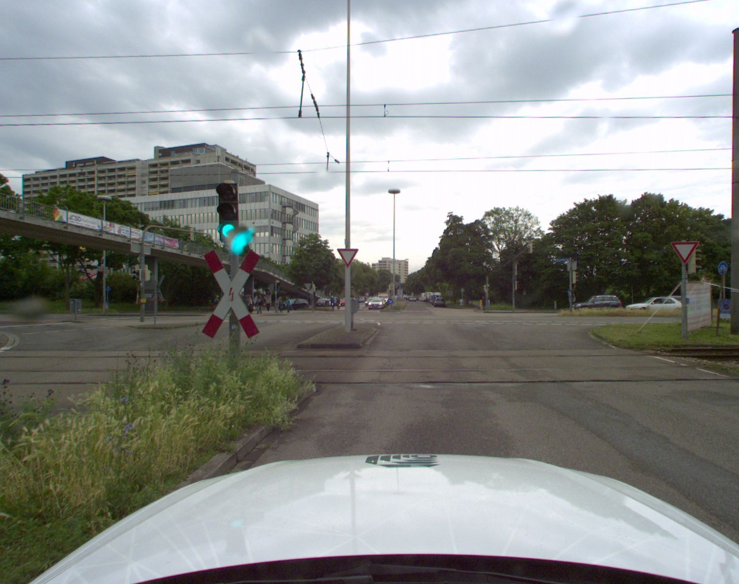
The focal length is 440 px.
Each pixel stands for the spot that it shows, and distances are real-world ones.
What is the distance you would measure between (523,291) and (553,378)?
2176 inches

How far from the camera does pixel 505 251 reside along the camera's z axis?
199 ft

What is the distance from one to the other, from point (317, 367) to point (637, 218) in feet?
176

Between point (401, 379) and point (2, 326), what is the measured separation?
79.4 ft

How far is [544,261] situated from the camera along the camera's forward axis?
53.6m

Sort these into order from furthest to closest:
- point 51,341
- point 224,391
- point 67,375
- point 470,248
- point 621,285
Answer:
point 470,248 → point 621,285 → point 51,341 → point 67,375 → point 224,391

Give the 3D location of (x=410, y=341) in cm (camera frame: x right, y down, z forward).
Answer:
(144, 163, 1472)

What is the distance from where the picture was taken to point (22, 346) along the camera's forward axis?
1512 centimetres

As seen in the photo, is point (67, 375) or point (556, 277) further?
point (556, 277)

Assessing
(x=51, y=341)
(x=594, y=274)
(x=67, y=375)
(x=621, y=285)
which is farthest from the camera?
(x=594, y=274)

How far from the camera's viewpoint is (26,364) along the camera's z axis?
10.9m

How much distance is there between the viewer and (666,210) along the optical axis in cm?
4882

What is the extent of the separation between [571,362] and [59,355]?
13495mm

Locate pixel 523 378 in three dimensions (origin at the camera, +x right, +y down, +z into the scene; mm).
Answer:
(2974, 1614, 8158)

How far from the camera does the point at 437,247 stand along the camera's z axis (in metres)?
69.6

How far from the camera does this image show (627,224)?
52409 millimetres

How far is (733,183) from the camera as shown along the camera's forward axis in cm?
1480

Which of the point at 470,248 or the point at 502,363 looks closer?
the point at 502,363

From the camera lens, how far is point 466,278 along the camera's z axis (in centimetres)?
6734

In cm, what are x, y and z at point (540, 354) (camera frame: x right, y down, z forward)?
(463, 165, 1146)

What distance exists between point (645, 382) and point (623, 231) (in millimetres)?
48809

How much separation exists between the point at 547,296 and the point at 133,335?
52.3 metres

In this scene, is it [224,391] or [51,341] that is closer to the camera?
[224,391]
